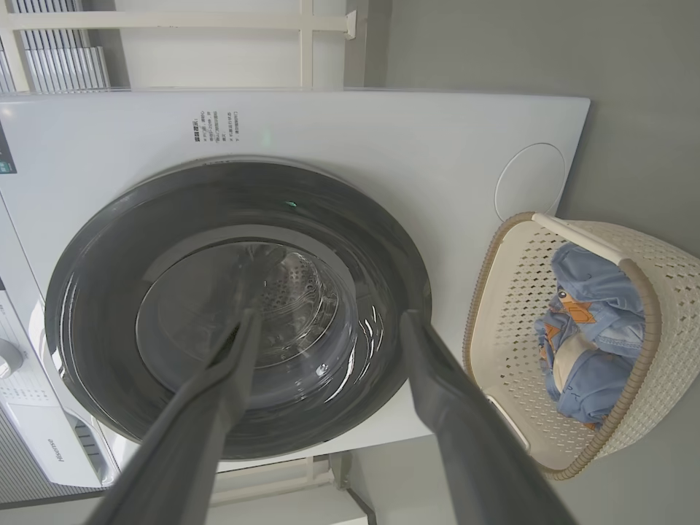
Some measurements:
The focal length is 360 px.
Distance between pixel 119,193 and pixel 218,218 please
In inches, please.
4.2
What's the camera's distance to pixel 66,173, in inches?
12.7
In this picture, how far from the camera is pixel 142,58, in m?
0.922
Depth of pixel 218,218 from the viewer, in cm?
35.2
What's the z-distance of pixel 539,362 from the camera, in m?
0.554
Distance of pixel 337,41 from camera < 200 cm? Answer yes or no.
yes
